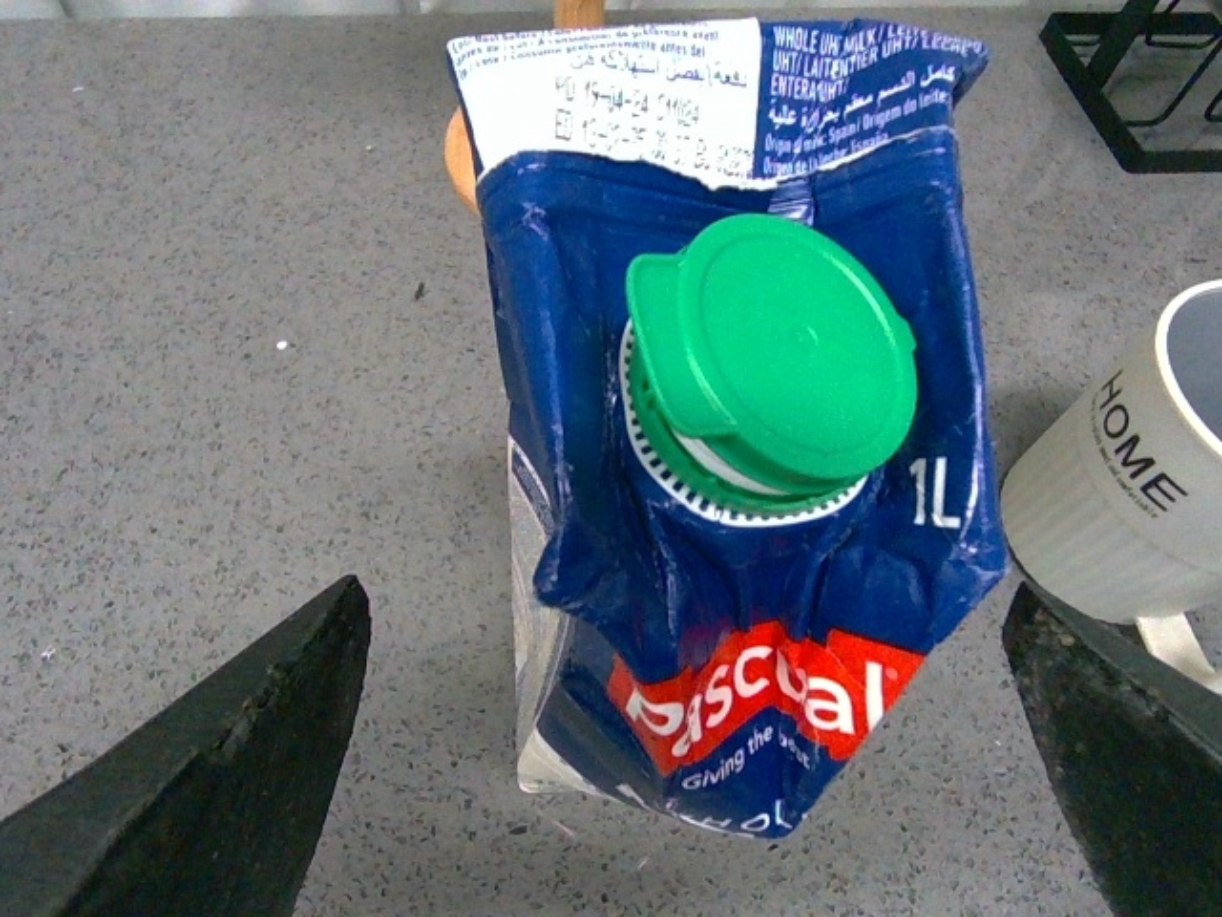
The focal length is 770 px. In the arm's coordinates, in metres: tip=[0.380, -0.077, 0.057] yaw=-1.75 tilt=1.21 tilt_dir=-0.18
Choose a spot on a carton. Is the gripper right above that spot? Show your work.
Carton: at (766, 480)
Spot straight below the gripper: (686, 608)
Gap right in the image ≈ 0.004 m
Gap up in the image ≈ -0.004 m
Image right, in the arm's axes = (cos(yaw), sin(yaw)) = (cos(-1.75), sin(-1.75)) = (-0.178, -0.984)
Image up, in the arm's axes = (-sin(yaw), cos(yaw)) = (0.984, -0.178)
Move = gap right · image right + gap up · image up = 0.004 · (-0.178, -0.984) + (-0.004) · (0.984, -0.178) = (-0.005, -0.003) m
Target = tip + move = (0.380, -0.077) + (-0.005, -0.003) = (0.375, -0.080) m
Length of the move = √((-0.005)² + (-0.003)²) = 0.006 m
Lined up (within 0.02 m)? 0.006 < 0.02, so yes
